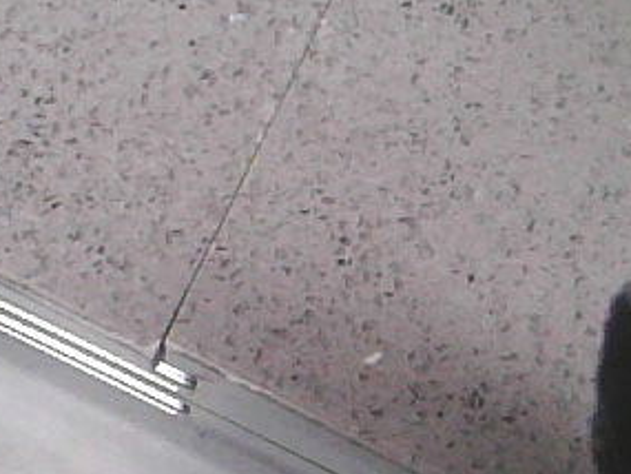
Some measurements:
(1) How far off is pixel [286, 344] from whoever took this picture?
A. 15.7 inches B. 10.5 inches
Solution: B
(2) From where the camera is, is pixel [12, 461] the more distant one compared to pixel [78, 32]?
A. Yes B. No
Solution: A
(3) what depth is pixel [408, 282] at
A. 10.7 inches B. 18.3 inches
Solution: A
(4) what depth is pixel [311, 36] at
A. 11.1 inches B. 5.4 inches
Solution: A
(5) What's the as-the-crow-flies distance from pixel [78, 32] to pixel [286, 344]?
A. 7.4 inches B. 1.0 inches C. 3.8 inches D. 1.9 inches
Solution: C
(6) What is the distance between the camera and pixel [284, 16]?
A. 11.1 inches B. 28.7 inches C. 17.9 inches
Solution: A
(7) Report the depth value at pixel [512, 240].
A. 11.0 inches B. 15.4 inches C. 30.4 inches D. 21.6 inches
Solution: A
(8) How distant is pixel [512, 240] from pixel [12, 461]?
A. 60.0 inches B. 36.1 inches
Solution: B
